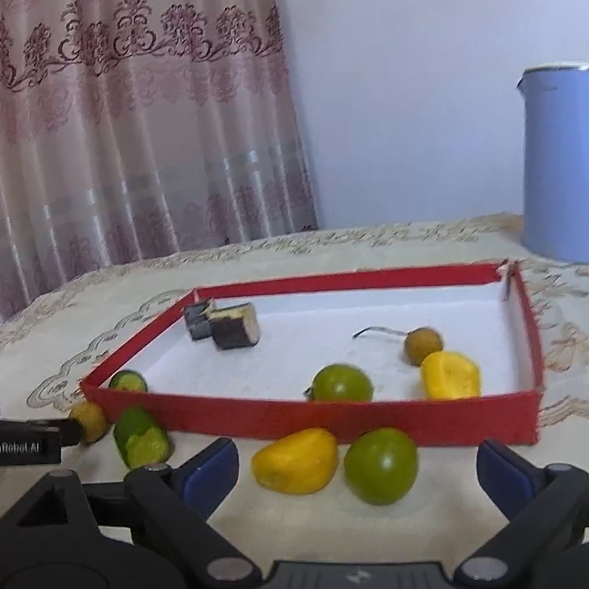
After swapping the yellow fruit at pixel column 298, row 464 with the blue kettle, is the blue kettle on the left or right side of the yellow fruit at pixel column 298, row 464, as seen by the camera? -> Left.
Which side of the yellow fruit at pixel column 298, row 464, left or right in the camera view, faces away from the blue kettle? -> Left.
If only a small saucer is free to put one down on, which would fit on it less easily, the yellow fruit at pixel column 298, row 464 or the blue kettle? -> The blue kettle.
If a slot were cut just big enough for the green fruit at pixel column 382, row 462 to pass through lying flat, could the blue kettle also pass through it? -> No.
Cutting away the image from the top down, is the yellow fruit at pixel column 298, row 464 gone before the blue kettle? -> No.
